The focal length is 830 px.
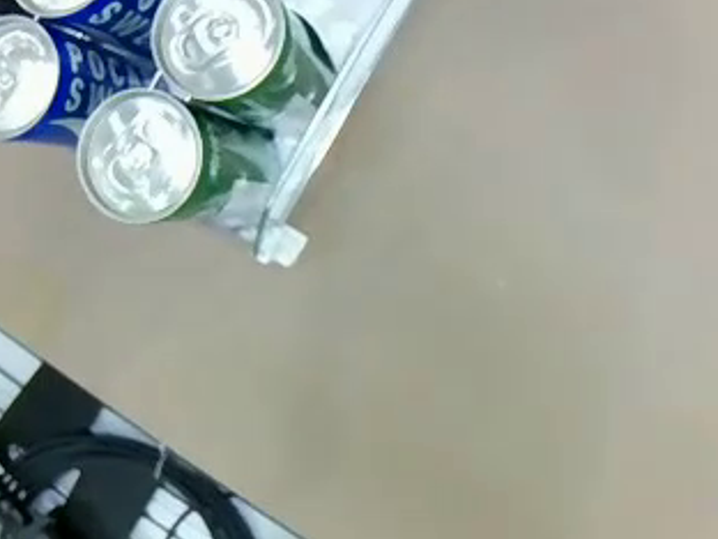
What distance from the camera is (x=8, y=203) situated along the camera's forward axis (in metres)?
0.474

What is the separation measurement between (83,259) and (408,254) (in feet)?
0.613

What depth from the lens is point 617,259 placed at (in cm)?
42.7

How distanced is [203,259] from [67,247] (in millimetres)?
85

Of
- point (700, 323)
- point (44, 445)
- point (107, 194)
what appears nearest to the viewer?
point (107, 194)

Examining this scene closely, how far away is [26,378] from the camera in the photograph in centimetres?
63.7

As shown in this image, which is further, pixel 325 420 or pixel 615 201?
pixel 325 420

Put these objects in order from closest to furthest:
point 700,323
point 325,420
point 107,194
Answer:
point 107,194 → point 700,323 → point 325,420

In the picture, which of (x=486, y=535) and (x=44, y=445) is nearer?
(x=486, y=535)

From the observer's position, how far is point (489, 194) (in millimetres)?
435

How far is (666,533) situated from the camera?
43.2 centimetres

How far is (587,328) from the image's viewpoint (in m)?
0.432

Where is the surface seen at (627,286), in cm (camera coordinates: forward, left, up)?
(42.8, -14.1, -0.8)

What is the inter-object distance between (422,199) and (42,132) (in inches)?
7.81

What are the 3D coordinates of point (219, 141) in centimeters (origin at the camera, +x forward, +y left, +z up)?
(32.9, 5.5, 5.1)

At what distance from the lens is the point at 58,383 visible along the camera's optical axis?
0.620 metres

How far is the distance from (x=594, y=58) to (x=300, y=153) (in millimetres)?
163

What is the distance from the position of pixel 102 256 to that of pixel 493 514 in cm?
26.5

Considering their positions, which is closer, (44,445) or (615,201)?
(615,201)

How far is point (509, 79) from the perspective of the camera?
429 mm

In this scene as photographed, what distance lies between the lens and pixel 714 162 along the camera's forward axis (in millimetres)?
417

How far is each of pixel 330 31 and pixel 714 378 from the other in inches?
10.90

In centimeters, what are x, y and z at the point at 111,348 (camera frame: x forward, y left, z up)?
(47.0, 14.3, -4.4)
